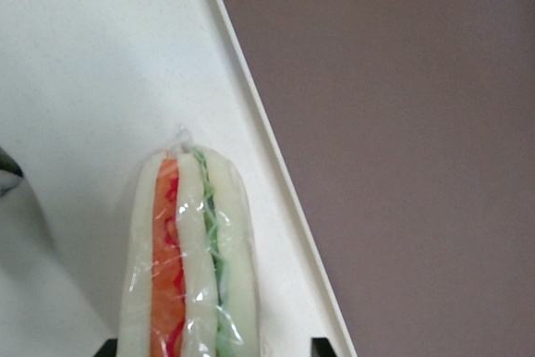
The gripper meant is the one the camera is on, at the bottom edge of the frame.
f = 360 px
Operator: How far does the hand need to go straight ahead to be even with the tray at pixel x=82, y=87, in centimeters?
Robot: 4.3cm
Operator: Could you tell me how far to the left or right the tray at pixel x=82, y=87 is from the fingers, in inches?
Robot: 2.9in to the left
